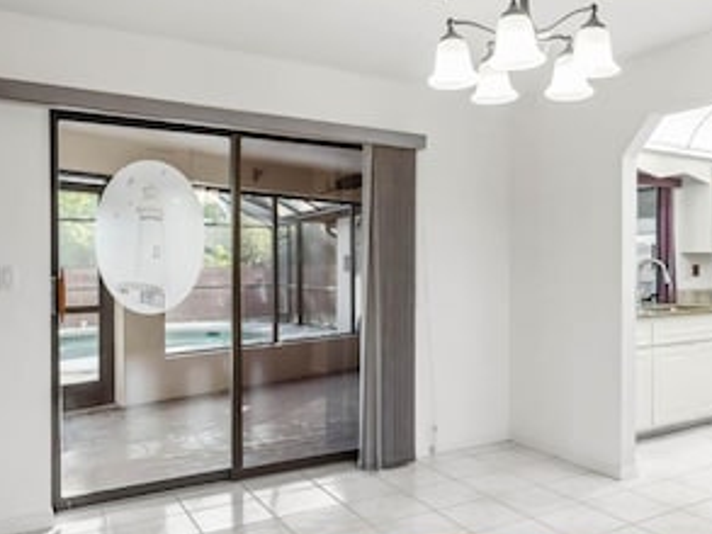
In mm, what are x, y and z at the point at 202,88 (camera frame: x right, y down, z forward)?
(-812, -997, 4004)

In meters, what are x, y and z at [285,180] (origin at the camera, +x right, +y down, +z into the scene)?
(-0.41, -0.55, 4.47)

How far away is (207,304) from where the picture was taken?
420 centimetres

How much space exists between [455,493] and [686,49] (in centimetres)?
277

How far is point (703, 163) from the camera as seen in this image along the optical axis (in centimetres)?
571

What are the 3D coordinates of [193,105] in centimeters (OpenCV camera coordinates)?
(-84, -88, 391)

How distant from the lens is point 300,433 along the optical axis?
459 cm

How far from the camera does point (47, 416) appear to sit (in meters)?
3.75

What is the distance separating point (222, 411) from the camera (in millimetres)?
4310

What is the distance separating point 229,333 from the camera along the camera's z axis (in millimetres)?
4258

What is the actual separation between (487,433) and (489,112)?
2290mm

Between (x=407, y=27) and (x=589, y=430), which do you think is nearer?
(x=407, y=27)

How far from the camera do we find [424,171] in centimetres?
458

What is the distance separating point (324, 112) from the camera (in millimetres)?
4301

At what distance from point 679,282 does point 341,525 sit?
412cm

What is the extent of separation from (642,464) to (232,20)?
139 inches

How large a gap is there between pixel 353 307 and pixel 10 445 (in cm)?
198

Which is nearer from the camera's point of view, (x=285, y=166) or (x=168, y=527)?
(x=168, y=527)

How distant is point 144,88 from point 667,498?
3589mm

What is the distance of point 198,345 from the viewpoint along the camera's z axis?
4239 mm

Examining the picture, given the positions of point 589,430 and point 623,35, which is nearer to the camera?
point 623,35
